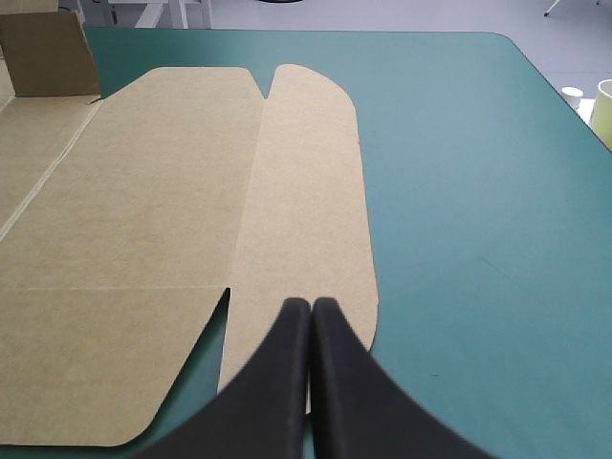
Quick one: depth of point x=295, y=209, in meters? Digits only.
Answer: 0.395
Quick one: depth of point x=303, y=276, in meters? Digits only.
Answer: 0.338
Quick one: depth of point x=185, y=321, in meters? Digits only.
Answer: 0.305
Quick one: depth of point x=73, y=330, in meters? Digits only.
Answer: 0.299
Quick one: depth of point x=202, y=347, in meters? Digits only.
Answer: 0.293
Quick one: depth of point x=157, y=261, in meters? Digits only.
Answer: 0.347
